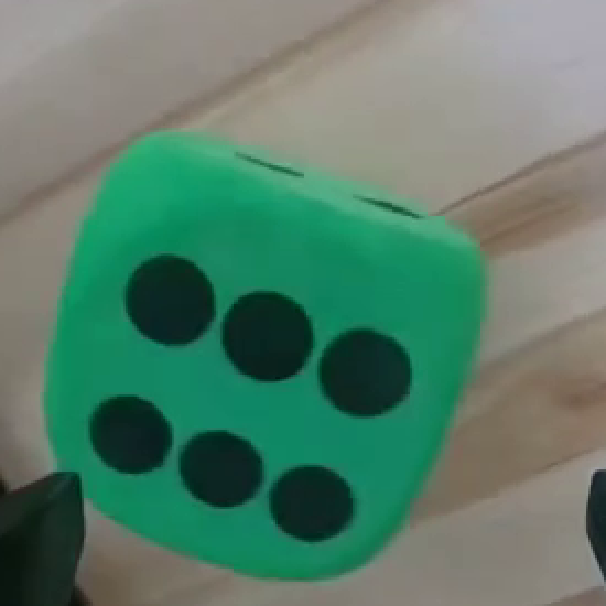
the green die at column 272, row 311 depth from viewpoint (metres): 0.129
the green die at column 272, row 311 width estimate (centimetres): 7.6
